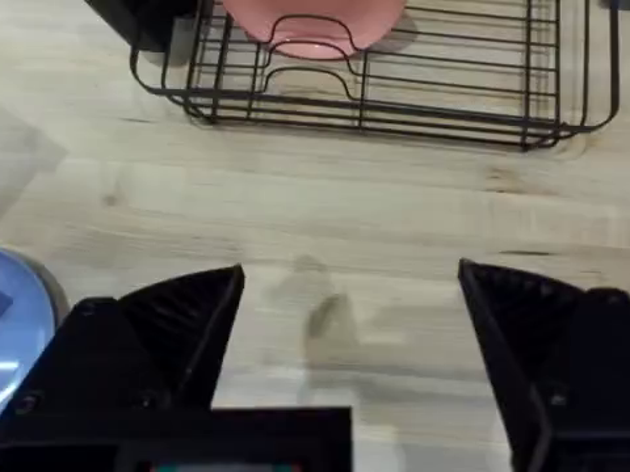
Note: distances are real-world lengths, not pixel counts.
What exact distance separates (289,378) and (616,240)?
33.6 cm

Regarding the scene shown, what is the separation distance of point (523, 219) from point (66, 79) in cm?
48.4

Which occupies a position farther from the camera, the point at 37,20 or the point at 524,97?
the point at 37,20

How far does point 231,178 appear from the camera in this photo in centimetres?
47.8

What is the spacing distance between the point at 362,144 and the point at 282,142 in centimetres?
8.0

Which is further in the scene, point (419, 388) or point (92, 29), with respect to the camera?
point (92, 29)

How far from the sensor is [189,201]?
0.476 metres

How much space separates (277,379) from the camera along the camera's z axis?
44.0 cm

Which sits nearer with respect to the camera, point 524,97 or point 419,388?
point 419,388

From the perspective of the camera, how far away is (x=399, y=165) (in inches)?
18.54

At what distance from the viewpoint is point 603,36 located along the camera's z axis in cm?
48.5

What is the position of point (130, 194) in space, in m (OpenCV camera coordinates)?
(-0.180, -0.041, 0.481)

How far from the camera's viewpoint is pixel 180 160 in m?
0.485

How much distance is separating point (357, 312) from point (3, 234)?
34.9 centimetres

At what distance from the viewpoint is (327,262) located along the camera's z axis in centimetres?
45.7

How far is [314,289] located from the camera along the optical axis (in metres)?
0.453

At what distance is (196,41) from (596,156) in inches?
16.63

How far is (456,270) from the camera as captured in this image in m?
0.448

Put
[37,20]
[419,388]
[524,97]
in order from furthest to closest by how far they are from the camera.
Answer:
[37,20]
[524,97]
[419,388]

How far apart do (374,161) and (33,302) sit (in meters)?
0.347

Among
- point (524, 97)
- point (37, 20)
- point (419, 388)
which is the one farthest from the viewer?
point (37, 20)

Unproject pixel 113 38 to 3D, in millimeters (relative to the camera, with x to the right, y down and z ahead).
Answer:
(-211, -208, 515)

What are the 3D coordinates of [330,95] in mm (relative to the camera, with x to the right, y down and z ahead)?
(16, -145, 489)
